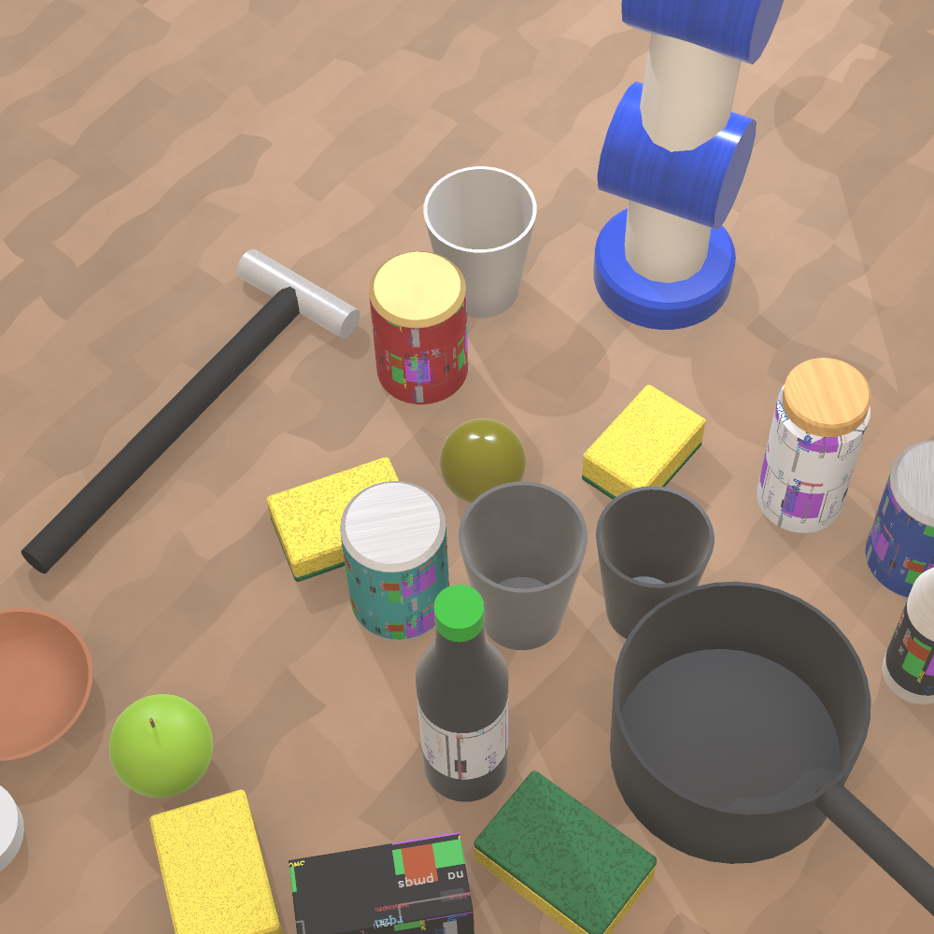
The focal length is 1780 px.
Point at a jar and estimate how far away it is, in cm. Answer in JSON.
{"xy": [813, 445], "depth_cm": 124.9}
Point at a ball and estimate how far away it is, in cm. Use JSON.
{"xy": [481, 458], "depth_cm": 132.1}
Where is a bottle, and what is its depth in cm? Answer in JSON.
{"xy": [462, 700], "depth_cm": 111.6}
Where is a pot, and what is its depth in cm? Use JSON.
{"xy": [747, 729], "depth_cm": 126.3}
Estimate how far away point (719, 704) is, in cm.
127.4
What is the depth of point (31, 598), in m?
1.335
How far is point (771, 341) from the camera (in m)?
1.453
